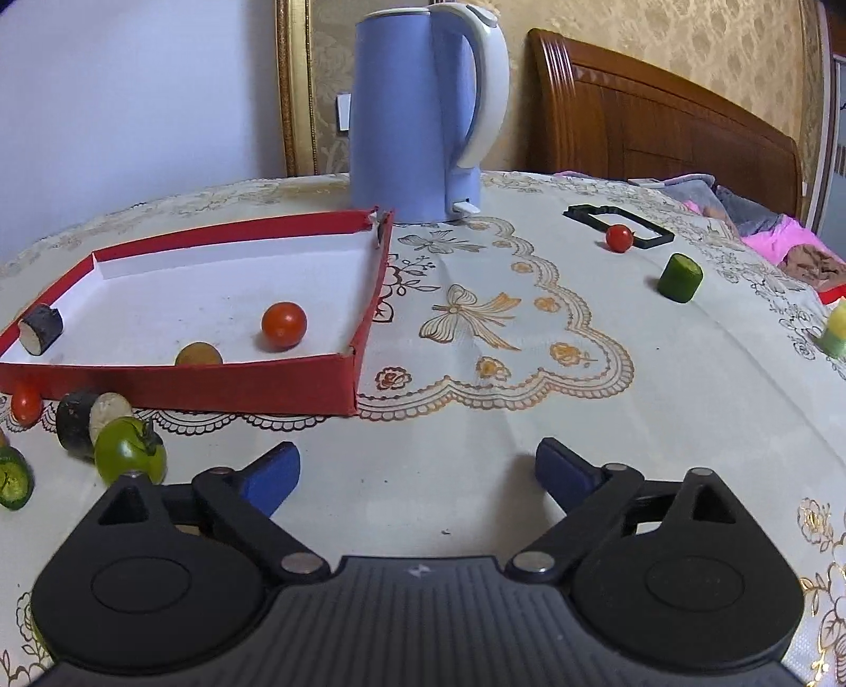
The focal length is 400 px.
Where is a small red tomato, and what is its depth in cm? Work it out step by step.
Position in the image: (283, 323)
Edges: (284, 302), (284, 349)
Size in the image = 349 − 302 = 47 px
Actual size ≈ 2.6 cm
Distance from the camera = focal length × actual size ÷ size in the image = 400 × 2.6 ÷ 47 = 22.1 cm
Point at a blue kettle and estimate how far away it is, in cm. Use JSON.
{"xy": [424, 122], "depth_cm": 33.3}
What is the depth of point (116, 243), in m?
0.415
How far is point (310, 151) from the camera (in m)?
0.800
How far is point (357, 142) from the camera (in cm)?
37.1
